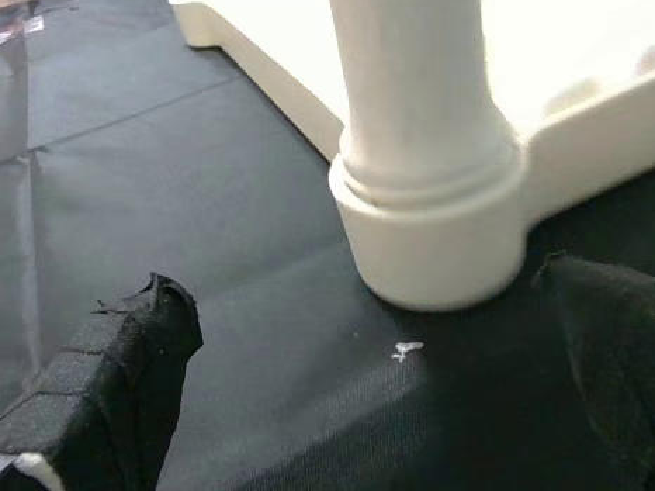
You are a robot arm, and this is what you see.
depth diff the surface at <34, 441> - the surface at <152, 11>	-48.0 centimeters
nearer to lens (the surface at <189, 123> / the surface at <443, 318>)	the surface at <443, 318>
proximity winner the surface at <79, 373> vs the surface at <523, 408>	the surface at <79, 373>
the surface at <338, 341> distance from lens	16.6 centimeters
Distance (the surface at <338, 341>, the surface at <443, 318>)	3.1 centimeters
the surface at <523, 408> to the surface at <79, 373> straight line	10.9 centimeters
